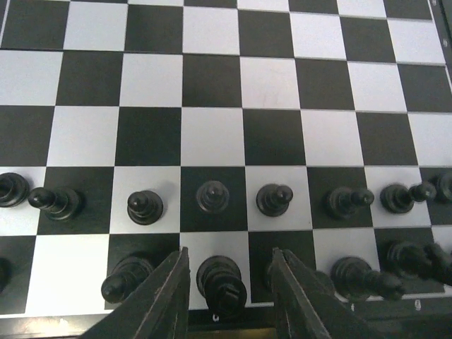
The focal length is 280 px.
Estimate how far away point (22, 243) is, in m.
0.120
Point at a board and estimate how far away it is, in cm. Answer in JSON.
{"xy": [165, 97], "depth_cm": 14.3}
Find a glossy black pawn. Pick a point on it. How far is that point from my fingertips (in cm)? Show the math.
Where the fingertips would meet: at (231, 266), depth ≈ 9.6 cm
Glossy black pawn: at (15, 187), depth ≈ 11.9 cm
Ahead = object depth − fingertip depth = 11.9 − 9.6 = 2.3 cm
Right of the fingertips ≈ -9.4 cm
Down from the fingertips ≈ -2.6 cm
Straight-line distance = √(ahead² + right² + down²) = √(2.3² + (-9.4)² + (-2.6)²) = 10.0 cm
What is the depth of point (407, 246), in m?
0.128
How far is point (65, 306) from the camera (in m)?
0.115
